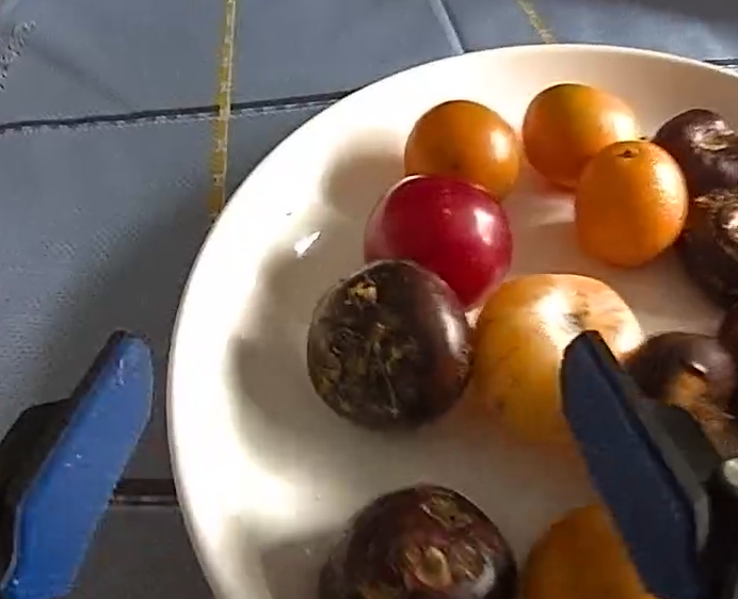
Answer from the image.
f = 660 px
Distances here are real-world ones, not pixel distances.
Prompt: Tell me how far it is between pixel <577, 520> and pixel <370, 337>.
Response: Approximately 6.0 centimeters

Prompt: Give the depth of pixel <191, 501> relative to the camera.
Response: Approximately 12.5 centimeters

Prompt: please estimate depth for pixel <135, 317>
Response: Approximately 19.9 centimeters

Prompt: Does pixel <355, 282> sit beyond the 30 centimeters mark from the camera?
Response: No

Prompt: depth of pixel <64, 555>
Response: Approximately 7.8 centimeters

